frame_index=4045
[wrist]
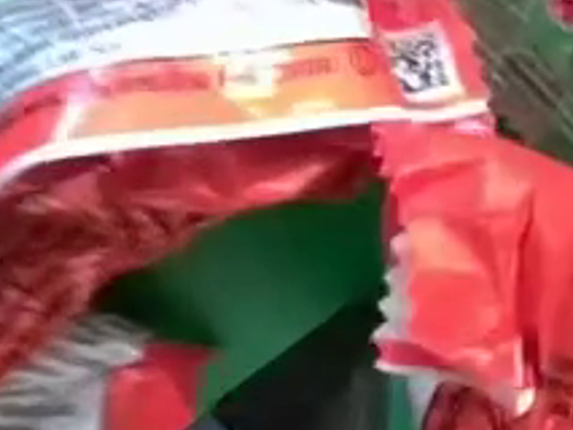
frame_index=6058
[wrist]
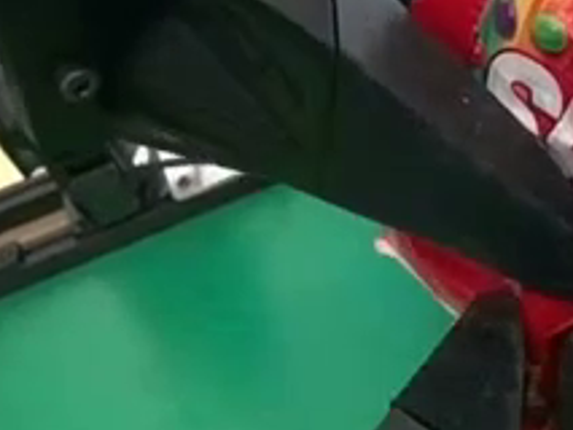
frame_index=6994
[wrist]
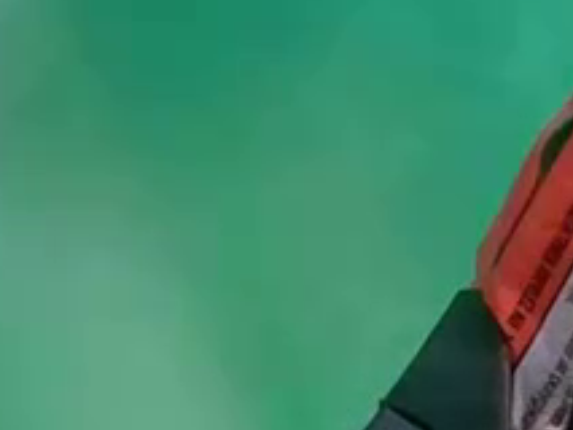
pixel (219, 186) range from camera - 26.4 cm.
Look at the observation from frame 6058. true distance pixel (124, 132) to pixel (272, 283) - 41.6 cm.
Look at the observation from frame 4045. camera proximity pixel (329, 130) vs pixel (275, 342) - Pixel (329, 130).
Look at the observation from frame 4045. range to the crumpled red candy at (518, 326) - 8.5 cm.
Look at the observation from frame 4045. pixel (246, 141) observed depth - 8.2 cm.
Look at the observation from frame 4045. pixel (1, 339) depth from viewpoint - 9.4 cm.
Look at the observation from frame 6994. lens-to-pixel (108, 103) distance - 25.3 cm.
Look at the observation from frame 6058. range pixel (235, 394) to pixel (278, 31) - 42.6 cm.
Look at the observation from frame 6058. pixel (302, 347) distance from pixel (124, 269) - 13.5 cm.
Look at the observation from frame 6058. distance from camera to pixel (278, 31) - 9.7 cm.
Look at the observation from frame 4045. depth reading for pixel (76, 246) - 9.0 cm.
